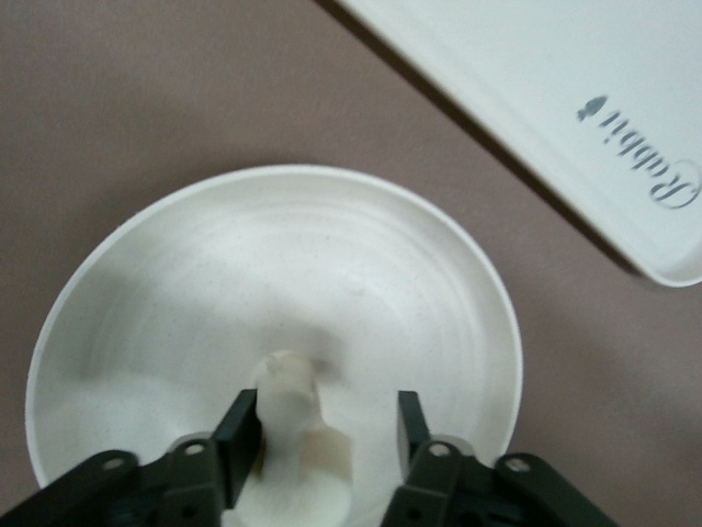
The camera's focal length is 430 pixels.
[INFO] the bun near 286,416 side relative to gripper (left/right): left
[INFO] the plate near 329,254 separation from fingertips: 69 millimeters
